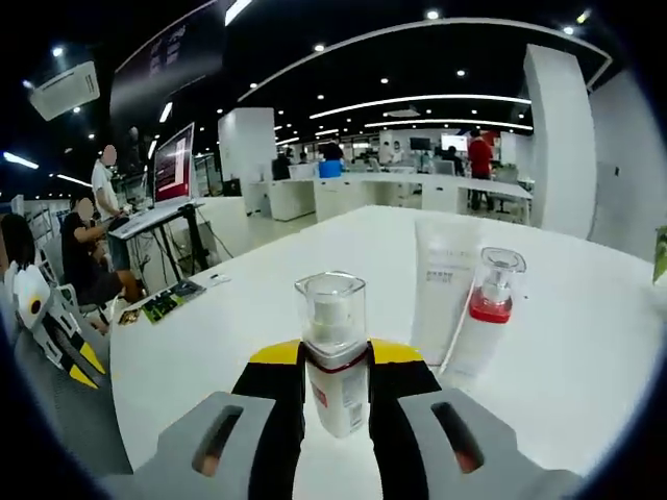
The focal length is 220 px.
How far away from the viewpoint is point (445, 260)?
0.519 feet

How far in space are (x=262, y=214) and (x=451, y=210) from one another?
3.781 meters

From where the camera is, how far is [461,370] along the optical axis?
15.7cm

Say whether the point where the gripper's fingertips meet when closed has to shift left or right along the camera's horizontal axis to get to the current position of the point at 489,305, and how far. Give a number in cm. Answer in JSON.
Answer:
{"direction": "right", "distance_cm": 10.7}

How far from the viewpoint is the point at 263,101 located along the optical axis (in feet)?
13.529

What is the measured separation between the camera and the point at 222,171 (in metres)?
4.697

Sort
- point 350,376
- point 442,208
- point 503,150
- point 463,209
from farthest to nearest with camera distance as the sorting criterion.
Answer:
point 503,150
point 463,209
point 442,208
point 350,376

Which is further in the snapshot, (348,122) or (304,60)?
(348,122)

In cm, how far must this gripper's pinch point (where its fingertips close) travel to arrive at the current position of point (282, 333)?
22.2

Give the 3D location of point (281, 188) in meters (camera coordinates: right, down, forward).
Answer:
(-0.934, -1.009, 3.675)

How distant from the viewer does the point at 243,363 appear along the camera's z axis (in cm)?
25.5

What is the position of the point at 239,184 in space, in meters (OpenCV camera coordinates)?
(-2.115, -1.341, 4.389)

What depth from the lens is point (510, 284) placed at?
12.4 cm

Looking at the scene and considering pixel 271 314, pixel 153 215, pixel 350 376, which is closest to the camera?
pixel 350 376

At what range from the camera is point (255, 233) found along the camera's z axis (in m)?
3.436

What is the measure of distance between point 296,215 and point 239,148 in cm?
205.3

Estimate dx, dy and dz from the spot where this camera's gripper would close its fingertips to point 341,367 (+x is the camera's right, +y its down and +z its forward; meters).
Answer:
(-0.009, 0.004, -0.032)

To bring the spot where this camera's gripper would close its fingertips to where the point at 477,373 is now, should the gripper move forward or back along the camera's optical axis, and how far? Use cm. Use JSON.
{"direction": "forward", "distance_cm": 2.3}

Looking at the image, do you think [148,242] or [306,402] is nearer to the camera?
[306,402]

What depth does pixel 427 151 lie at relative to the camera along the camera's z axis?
16.635ft

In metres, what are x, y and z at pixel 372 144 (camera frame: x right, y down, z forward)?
(1.018, -2.805, 5.573)

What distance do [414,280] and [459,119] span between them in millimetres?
6428

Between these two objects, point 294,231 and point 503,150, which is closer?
point 294,231

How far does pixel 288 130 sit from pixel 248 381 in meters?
6.369

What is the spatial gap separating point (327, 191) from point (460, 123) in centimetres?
487.1

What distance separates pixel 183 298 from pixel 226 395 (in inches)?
18.24

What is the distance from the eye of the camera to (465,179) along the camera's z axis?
249.4 centimetres
